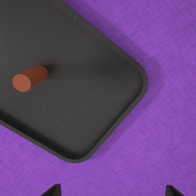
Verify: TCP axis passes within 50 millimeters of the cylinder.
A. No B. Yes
A.
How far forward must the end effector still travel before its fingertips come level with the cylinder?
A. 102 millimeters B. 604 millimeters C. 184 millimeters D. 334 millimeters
A.
